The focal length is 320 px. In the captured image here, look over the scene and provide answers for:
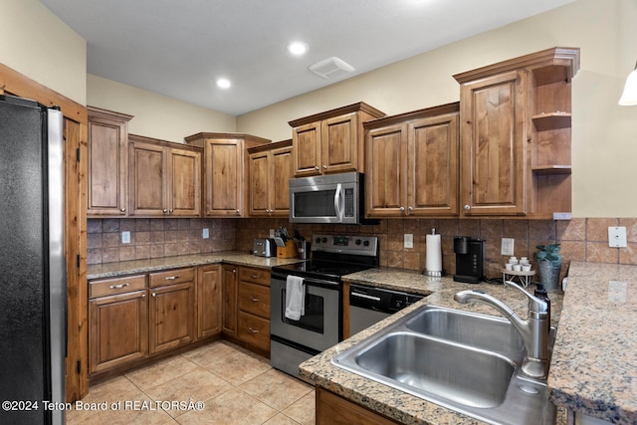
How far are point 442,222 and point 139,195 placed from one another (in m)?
2.85

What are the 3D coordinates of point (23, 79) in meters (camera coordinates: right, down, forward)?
(-1.61, -0.73, 1.72)

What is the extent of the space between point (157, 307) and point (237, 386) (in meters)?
1.05

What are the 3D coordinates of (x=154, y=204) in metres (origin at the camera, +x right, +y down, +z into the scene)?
(-1.68, -0.08, 3.25)

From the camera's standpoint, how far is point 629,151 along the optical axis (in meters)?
1.90

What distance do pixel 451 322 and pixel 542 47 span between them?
1.99 metres

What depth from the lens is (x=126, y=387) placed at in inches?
99.1

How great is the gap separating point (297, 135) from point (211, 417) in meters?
2.41

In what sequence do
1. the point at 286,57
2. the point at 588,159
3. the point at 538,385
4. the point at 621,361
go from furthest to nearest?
the point at 286,57
the point at 588,159
the point at 538,385
the point at 621,361

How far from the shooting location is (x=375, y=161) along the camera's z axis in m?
2.63

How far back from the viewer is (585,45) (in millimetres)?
2025

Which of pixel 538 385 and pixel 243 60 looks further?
pixel 243 60

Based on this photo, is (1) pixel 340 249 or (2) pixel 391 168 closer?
(2) pixel 391 168

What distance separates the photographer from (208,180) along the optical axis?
362 cm

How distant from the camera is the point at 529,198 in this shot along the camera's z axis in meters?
1.92

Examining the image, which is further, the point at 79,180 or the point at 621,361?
the point at 79,180

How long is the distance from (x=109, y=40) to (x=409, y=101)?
2477mm

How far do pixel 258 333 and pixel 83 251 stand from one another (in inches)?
63.6

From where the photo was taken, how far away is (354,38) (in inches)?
96.4

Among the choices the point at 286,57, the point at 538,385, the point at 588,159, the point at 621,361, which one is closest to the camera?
the point at 621,361

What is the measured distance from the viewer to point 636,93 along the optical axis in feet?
4.81

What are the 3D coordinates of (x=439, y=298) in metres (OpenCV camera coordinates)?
(0.69, 0.49, 1.80)

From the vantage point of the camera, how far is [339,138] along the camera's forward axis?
2775mm
